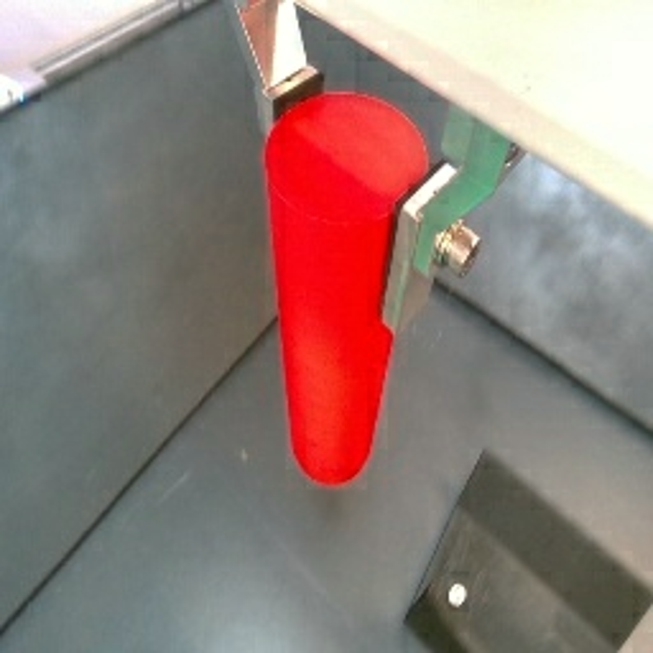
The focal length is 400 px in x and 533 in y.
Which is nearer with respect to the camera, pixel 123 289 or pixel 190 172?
pixel 123 289

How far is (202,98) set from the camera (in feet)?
1.148

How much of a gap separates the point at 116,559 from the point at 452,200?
0.307 metres

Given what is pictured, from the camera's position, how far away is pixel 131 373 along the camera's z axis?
12.41 inches

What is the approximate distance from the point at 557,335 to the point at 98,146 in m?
0.409

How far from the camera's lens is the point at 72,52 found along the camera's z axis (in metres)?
0.688

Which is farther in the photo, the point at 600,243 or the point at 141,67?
the point at 600,243

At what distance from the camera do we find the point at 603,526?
0.307 metres

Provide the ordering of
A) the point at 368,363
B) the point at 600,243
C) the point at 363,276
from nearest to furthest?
the point at 363,276, the point at 368,363, the point at 600,243

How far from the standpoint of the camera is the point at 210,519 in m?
0.309

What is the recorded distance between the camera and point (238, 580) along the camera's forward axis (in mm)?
289

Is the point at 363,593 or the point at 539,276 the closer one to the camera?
the point at 363,593

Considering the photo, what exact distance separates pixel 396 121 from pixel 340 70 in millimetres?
332

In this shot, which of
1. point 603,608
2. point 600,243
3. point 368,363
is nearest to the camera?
point 368,363

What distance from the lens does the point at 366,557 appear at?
297 millimetres

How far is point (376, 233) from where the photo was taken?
0.376ft

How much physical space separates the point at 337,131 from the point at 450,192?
0.146 feet

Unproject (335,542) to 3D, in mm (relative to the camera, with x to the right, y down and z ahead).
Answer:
(13, 121, 302)

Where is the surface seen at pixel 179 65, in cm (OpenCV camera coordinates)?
(-11.9, -16.9, 33.8)

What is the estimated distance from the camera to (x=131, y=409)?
0.315 meters

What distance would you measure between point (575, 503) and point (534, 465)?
0.035 metres

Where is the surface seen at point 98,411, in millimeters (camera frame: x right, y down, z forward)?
(-167, 47, 301)

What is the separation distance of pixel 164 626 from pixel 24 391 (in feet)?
0.513
